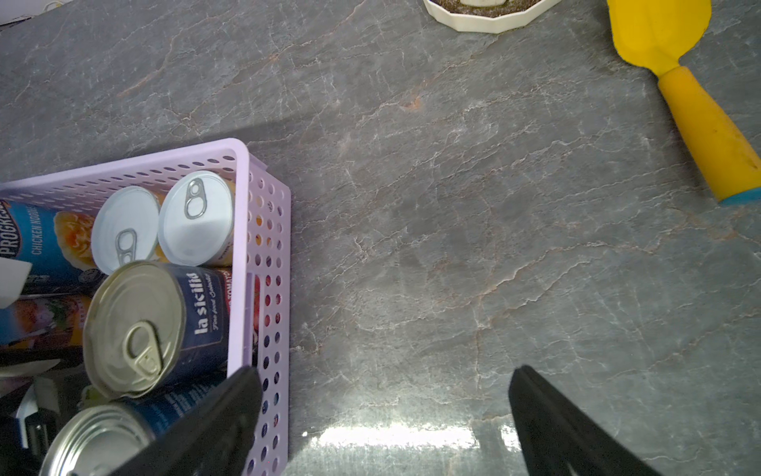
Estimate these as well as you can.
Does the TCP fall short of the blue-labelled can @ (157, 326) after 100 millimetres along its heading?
No
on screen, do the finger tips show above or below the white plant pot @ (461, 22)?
Below
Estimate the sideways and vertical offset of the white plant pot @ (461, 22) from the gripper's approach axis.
Right: 73 millimetres; up: 141 millimetres
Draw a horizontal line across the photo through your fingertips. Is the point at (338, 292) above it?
Yes
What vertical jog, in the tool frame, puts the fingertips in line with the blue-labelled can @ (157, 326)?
Down: 27 millimetres
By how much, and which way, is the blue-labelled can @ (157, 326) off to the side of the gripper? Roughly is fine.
Left: 132 millimetres
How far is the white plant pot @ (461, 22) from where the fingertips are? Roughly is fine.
293 millimetres
